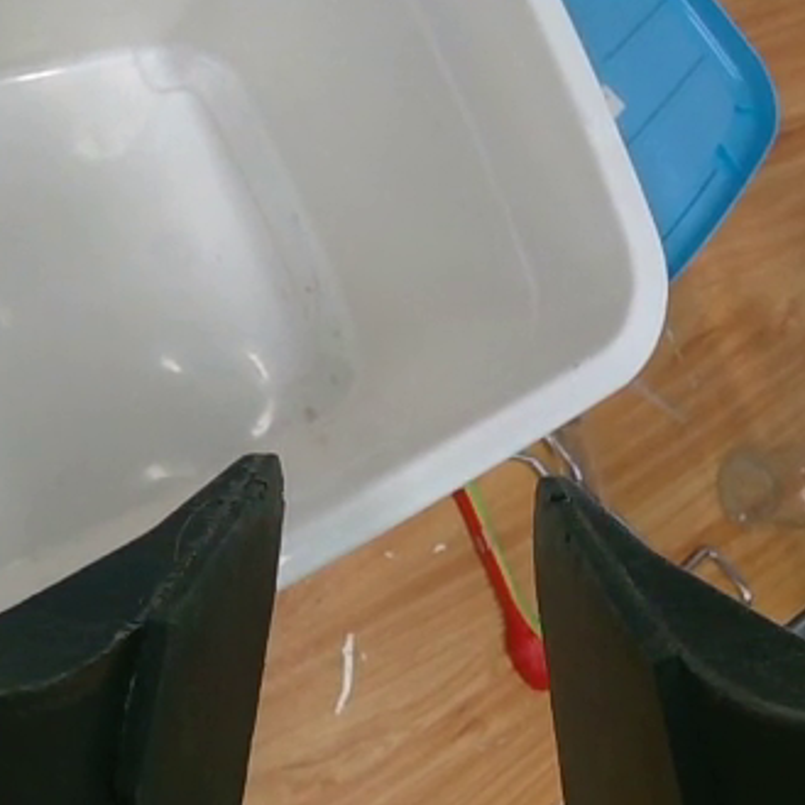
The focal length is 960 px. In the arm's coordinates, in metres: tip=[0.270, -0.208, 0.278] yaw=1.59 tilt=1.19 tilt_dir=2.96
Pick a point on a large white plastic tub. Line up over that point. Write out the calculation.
Large white plastic tub: at (96, 138)
Where the gripper would land: (116, 571)
Offset right in the image ≈ -0.028 m
Offset up in the image ≈ 0.182 m
Image right, in the arm's axes = (cos(yaw), sin(yaw)) = (cos(1.59), sin(1.59)) = (-0.019, 1.000)
Image up, in the arm's axes = (-sin(yaw), cos(yaw)) = (-1.000, -0.019)
Move = offset right · image right + offset up · image up = -0.028 · (-0.019, 1.000) + 0.182 · (-1.000, -0.019) = (-0.181, -0.031) m
Goal = tip + move = (0.270, -0.208) + (-0.181, -0.031) = (0.089, -0.239) m
Distance to move = √((-0.181)² + (-0.031)²) = 0.184 m
Lined up before the move (within 0.02 m)? 0.184 ≥ 0.02, so no
